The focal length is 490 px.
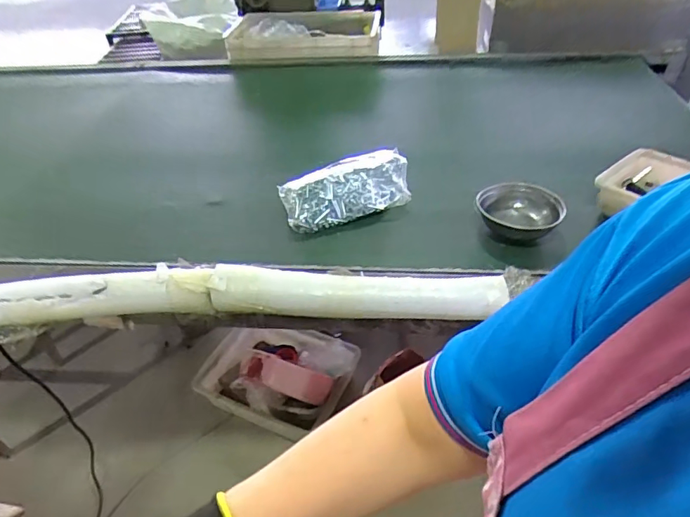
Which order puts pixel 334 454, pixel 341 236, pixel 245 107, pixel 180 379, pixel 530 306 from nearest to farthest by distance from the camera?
pixel 530 306 → pixel 334 454 → pixel 341 236 → pixel 245 107 → pixel 180 379

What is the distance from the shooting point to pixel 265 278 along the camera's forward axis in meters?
0.835

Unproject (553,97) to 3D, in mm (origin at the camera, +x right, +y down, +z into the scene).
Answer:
(700, -539, 1640)

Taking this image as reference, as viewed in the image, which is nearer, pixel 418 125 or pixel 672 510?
pixel 672 510

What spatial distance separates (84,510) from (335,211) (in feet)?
3.857

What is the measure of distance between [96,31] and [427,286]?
2223 millimetres

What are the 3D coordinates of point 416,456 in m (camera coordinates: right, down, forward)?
(0.051, 0.143, 0.351)

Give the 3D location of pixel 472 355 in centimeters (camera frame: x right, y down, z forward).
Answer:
(8.4, 6.4, 32.2)

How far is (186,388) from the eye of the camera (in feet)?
6.804

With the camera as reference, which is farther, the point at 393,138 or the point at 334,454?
the point at 393,138

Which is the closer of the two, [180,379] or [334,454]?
[334,454]

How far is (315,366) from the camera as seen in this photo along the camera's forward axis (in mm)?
1637

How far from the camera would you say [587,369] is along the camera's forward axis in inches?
8.72

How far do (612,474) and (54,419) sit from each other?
1816 millimetres

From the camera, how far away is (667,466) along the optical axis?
179 millimetres

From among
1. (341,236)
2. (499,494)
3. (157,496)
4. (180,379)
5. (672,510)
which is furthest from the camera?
(180,379)

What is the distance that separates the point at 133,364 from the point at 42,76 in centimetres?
114.1

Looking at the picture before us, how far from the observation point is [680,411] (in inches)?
7.25

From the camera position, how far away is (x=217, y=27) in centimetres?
256.8

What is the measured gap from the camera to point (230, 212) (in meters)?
1.125

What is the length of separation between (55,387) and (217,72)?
126.6 centimetres

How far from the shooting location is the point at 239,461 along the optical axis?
60.91 inches

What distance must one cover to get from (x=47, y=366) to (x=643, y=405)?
2.180 meters
